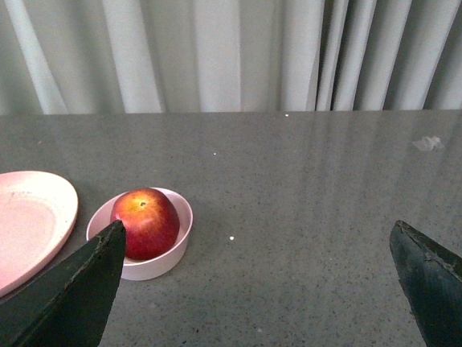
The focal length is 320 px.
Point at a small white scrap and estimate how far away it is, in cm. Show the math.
Pixel: (428, 142)
Edge pixels: (412, 143), (442, 143)
Span in pixels = 442 - 412 = 30 px
Actual span: about 5.7 cm
Distance from the camera = focal length * actual span / span in pixels = 320 * 5.7 / 30 = 60.8 cm
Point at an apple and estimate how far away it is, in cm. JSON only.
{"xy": [145, 221], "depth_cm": 34.2}
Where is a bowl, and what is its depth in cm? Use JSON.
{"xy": [171, 258], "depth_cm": 35.6}
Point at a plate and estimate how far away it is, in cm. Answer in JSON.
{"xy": [18, 227], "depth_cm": 42.1}
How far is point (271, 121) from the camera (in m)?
0.71
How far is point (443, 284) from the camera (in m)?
0.08
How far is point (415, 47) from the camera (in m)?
0.64
